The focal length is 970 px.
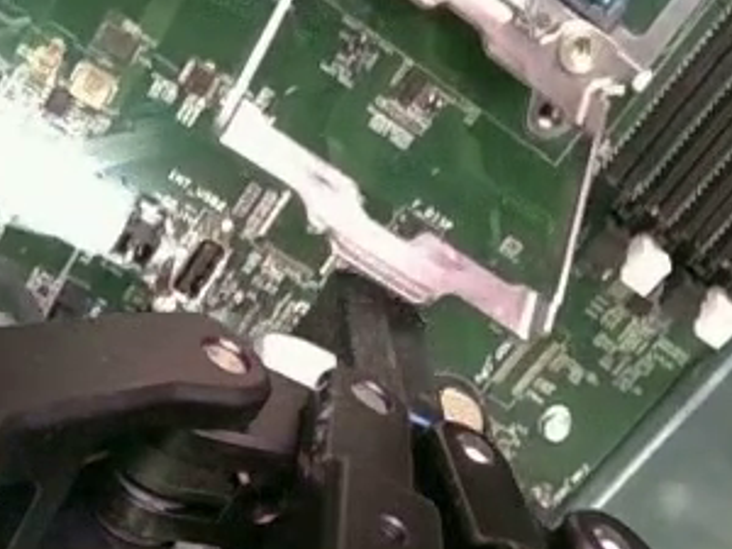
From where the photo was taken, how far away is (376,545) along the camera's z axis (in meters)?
0.09

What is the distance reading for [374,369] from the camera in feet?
0.48

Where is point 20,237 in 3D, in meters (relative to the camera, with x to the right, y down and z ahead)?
(-0.071, -0.008, 0.196)

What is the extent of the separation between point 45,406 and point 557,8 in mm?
135

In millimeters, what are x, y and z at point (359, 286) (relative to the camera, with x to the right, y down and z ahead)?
(-1, 2, 167)

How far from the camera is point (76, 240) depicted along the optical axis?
198 millimetres

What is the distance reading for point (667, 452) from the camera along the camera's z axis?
0.709ft

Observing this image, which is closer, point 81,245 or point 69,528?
point 69,528

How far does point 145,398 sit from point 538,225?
124 millimetres

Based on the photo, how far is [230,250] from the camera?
20.2 cm

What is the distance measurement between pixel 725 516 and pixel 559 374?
47mm

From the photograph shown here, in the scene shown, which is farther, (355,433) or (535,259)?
(535,259)

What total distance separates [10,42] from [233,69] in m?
0.04

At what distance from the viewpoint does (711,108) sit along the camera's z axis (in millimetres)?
201

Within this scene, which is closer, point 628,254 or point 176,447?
point 176,447

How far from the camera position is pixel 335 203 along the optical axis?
194 millimetres

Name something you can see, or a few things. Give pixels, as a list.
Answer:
- metal bracket [433,254]

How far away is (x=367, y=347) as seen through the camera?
0.15 metres
